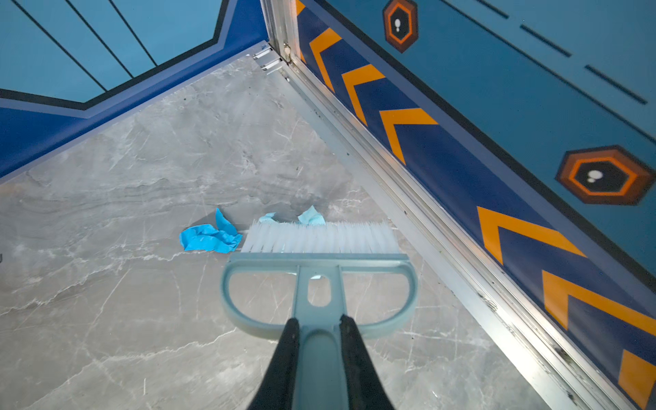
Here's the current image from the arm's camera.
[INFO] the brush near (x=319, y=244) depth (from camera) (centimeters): 14
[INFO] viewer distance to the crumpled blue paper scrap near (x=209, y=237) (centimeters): 23
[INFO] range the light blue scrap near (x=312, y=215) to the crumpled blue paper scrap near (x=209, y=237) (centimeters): 11
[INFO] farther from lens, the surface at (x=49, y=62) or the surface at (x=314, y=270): surface at (x=49, y=62)
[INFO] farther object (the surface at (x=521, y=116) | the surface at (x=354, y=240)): surface at (x=521, y=116)
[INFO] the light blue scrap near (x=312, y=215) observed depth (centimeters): 24
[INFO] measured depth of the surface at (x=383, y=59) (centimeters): 26
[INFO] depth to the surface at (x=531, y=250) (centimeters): 24
